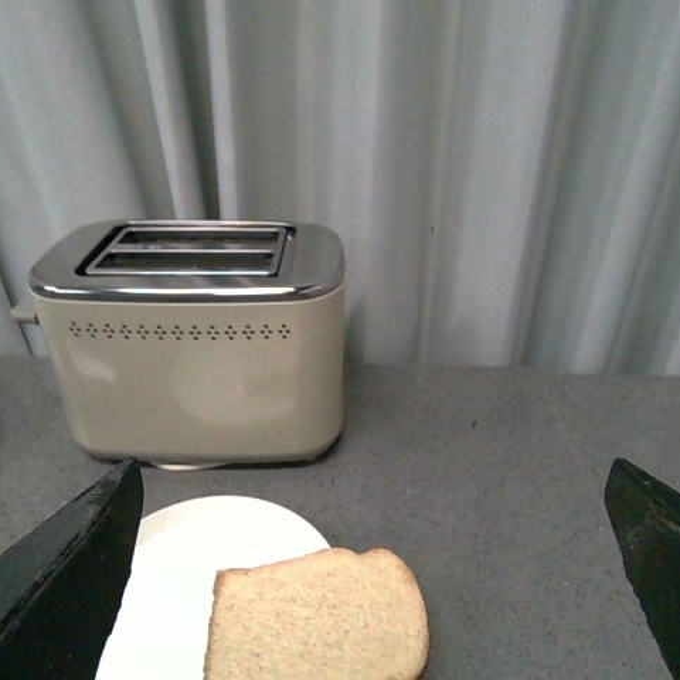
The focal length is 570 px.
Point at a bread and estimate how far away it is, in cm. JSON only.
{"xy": [326, 615], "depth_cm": 35.4}
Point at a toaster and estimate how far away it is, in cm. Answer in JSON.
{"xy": [194, 333], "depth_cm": 43.1}
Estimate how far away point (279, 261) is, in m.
0.46
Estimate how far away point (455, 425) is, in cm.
56.3
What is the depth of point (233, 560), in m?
0.42
